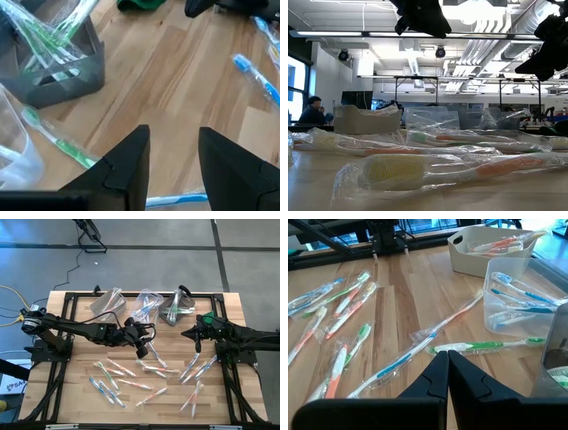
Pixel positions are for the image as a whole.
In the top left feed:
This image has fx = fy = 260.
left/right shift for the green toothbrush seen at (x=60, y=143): 0.125 m to the left
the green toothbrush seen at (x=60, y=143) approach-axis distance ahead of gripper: 0.196 m
